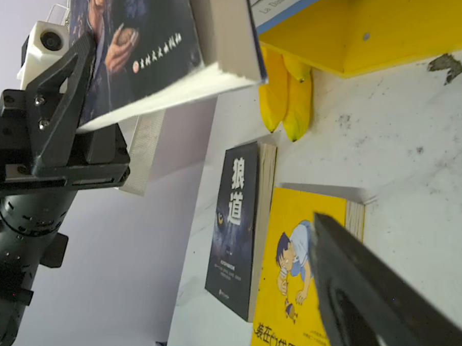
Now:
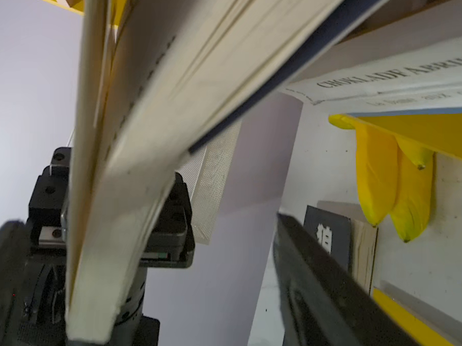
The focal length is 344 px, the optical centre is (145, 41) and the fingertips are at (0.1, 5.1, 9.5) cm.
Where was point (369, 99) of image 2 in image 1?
[261, 6]
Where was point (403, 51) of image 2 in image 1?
out of view
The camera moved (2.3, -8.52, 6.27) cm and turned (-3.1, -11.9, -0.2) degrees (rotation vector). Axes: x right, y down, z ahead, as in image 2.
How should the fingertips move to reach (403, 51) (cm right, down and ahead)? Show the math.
In image 1: out of view, so can't triangulate
Depth: about 15.6 cm
Right of the camera = (x - centre x) * depth / focal length = (403 - 145) * 15.6 / 344 = 11.7 cm
Down from the camera = (y - centre y) * depth / focal length = (51 - 41) * 15.6 / 344 = 0.5 cm
From the fingertips = (right, down, depth) - fingertips = (11.7, 0.5, 15.6) - (0.1, 5.1, 9.5) = (11.6, -4.6, 6.1) cm
If I closed now, would that point be between the fingertips? no
